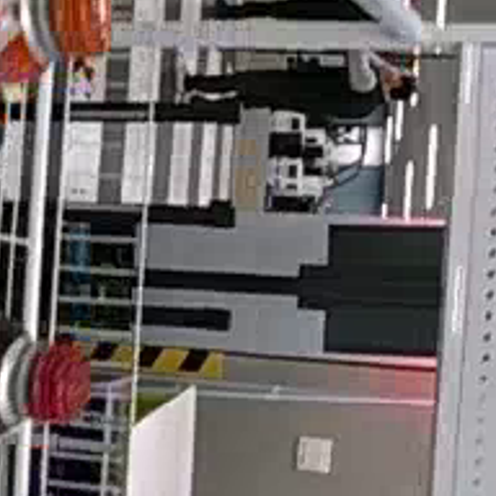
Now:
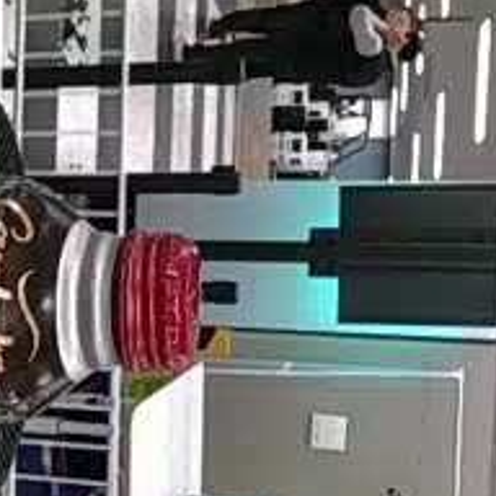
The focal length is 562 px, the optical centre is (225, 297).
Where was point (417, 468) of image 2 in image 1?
[397, 492]
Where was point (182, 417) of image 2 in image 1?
[173, 436]
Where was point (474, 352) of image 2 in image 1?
hidden
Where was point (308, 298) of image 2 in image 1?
[297, 328]
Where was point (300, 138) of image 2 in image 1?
[296, 164]
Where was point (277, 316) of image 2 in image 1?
[267, 343]
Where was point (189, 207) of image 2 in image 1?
[188, 238]
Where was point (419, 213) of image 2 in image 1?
[402, 253]
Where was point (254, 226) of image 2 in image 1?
[248, 255]
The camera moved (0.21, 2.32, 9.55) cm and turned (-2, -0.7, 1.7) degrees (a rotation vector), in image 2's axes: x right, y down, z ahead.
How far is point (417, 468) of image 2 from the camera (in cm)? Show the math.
Same point in image 1: (397, 492)
Lens distortion: small
With the camera's turn undone = (397, 492) rotated by (2, 0.7, -1.7) degrees = (408, 466)
Disparity in x = 408 - 417 = -9 px, too small to triangulate
Depth by eye ~ 191.3 cm
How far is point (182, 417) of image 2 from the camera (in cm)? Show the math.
Same point in image 1: (173, 436)
Lens distortion: small
With the camera's turn undone = (173, 436) rotated by (2, 0.7, -1.7) degrees = (184, 417)
Disparity in x = 184 - 182 = 2 px, too small to triangulate
Depth by eye ~ 139.5 cm
